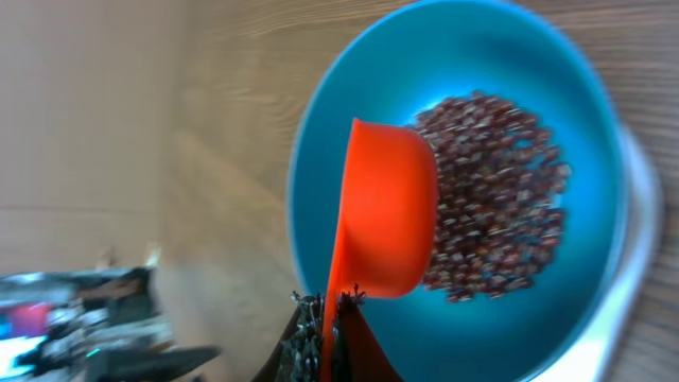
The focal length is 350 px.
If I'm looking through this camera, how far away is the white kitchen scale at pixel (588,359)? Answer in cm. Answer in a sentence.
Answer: The distance from the camera to the white kitchen scale at pixel (588,359) is 16 cm.
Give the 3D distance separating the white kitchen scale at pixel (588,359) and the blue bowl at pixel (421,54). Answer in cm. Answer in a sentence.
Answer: The vector from the white kitchen scale at pixel (588,359) to the blue bowl at pixel (421,54) has a length of 17 cm.
